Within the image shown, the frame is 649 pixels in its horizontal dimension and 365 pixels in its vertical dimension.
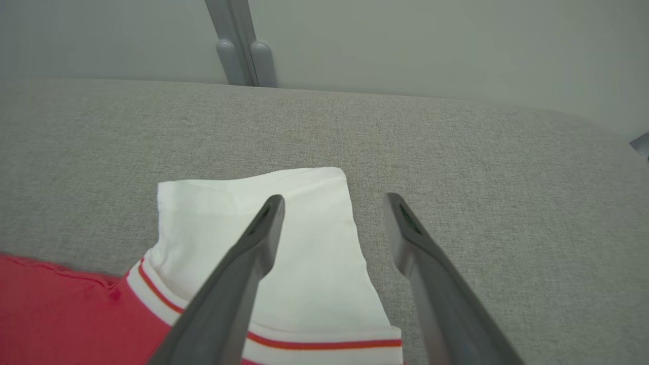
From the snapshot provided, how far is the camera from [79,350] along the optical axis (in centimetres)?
12.9

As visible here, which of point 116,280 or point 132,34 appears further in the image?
point 132,34

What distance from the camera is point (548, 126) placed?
0.245m

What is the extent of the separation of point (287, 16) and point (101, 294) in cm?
45.7

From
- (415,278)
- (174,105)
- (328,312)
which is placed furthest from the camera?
(174,105)

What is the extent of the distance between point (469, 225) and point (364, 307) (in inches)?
3.86

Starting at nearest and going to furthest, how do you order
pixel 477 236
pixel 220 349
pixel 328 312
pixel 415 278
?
1. pixel 220 349
2. pixel 415 278
3. pixel 328 312
4. pixel 477 236

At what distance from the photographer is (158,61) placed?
1.718 ft

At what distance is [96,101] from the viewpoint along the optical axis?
0.755 ft

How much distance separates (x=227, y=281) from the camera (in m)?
0.066

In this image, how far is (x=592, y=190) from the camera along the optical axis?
206 mm

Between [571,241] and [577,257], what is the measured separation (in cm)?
1.3

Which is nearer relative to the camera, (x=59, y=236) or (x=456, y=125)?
(x=59, y=236)

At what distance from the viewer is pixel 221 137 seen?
0.210 meters

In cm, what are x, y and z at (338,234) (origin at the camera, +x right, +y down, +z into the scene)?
(1.0, 3.6, 17.1)

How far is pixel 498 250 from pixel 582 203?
0.099 m

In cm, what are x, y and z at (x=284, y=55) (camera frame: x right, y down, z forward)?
(-7.9, -25.0, 49.3)

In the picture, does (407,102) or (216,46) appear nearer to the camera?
(407,102)

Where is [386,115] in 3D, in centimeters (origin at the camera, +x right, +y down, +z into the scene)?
(5.9, -6.2, 23.5)

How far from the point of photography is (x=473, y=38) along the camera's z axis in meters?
0.424

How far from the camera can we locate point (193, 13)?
0.432 m

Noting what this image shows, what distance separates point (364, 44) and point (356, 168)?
0.355 meters

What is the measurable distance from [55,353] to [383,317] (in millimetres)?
187
